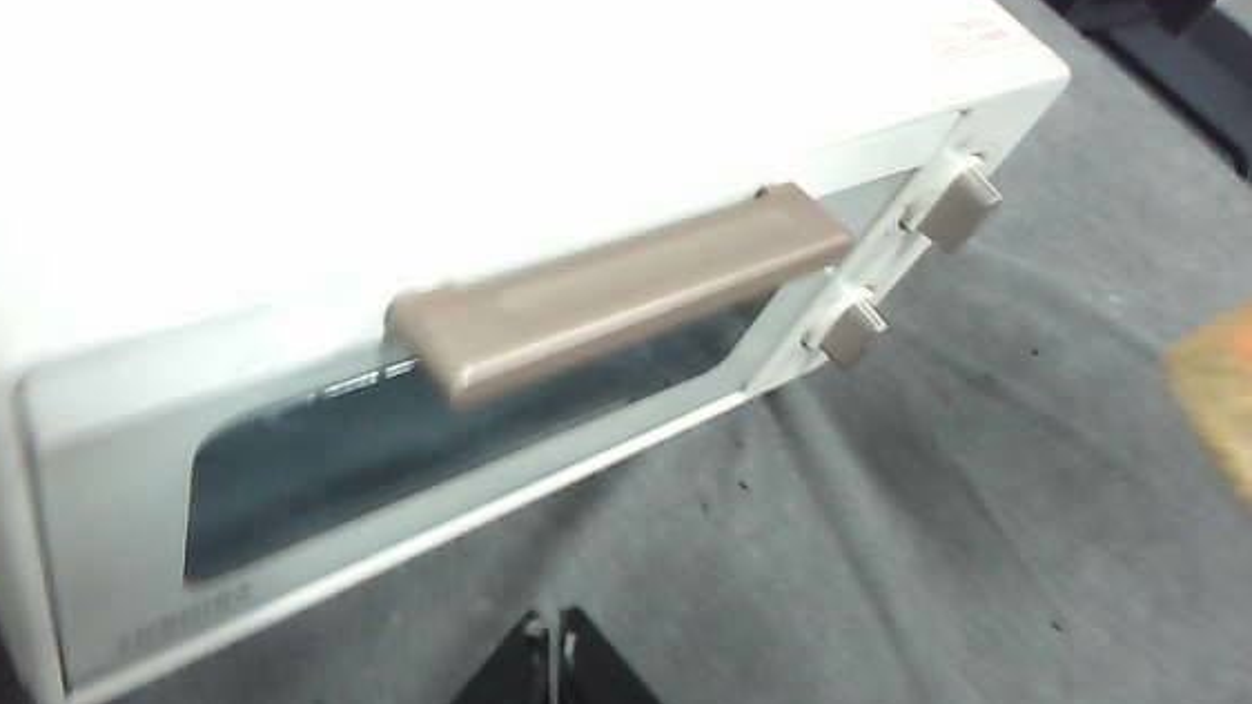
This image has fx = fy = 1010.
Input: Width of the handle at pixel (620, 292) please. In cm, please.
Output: 2.6 cm
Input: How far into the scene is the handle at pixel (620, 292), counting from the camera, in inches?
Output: 9.5 in
